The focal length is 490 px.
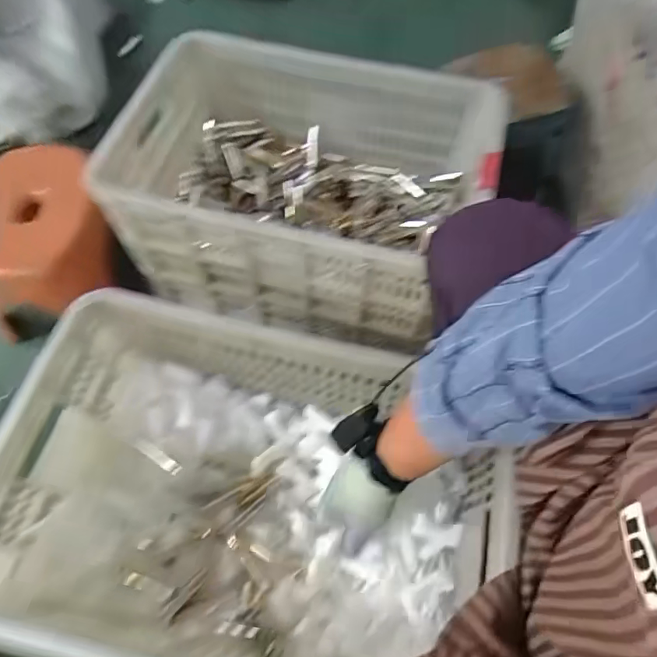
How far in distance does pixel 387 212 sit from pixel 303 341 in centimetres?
38.9

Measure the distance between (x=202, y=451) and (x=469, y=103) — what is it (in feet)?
2.144

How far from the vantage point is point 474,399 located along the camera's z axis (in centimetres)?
39.4

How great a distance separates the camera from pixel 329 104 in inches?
31.42

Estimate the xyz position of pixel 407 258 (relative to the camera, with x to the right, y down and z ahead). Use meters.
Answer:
(0.095, -0.084, 0.588)

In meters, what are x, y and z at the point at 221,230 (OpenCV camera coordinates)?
(-0.140, -0.129, 0.638)

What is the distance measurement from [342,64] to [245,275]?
13.52 inches

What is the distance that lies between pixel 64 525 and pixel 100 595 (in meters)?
0.093

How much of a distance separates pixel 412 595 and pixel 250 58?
2.550 feet

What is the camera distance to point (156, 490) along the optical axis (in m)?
0.639

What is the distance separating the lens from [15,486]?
1.725 feet

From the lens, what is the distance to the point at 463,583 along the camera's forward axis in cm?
57.4

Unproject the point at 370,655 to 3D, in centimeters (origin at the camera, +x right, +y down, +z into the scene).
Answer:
(4.6, 36.4, 54.4)

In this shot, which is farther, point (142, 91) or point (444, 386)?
point (142, 91)

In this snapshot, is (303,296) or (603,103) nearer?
(303,296)

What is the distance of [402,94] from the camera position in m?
0.732

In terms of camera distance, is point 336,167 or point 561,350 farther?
point 336,167

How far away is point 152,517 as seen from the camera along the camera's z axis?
622 millimetres

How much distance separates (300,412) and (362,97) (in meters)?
0.495

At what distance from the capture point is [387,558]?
1.923 ft

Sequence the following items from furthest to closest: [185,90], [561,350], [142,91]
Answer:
[185,90]
[142,91]
[561,350]

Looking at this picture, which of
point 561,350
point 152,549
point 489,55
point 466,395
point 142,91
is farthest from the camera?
point 489,55

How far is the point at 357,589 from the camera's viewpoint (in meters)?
0.612
